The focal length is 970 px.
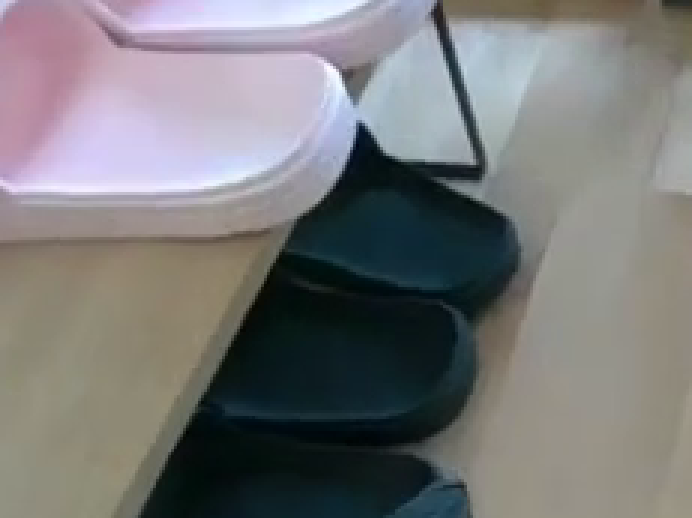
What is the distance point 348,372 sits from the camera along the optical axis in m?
0.509

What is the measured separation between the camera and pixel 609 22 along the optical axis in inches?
26.21

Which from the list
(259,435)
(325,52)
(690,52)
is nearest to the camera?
(325,52)

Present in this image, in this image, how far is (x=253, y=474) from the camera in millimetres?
489

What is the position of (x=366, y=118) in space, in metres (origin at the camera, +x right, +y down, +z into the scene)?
(0.017, -0.092, 0.667)

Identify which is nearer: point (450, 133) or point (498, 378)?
point (498, 378)

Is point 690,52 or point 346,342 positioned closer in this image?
point 346,342

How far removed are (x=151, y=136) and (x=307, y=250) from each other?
0.566ft

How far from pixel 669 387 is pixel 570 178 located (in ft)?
0.538

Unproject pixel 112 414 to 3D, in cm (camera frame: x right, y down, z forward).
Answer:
(-8.0, 5.6, 36.1)

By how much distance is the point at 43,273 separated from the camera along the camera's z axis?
0.421m

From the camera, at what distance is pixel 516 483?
0.451 meters

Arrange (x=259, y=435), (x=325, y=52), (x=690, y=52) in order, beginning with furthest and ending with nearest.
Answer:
1. (x=690, y=52)
2. (x=259, y=435)
3. (x=325, y=52)

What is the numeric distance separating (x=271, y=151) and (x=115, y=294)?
83mm

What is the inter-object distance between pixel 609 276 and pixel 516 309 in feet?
0.178

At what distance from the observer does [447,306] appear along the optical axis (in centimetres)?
50.9

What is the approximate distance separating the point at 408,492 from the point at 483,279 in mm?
128

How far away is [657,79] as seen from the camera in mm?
613

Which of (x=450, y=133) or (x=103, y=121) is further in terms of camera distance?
(x=450, y=133)

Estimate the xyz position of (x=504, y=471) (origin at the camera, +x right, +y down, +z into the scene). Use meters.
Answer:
(0.076, 0.103, 0.458)

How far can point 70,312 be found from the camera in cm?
40.2

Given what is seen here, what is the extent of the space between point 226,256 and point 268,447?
13.6cm

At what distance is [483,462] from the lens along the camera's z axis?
46.4cm
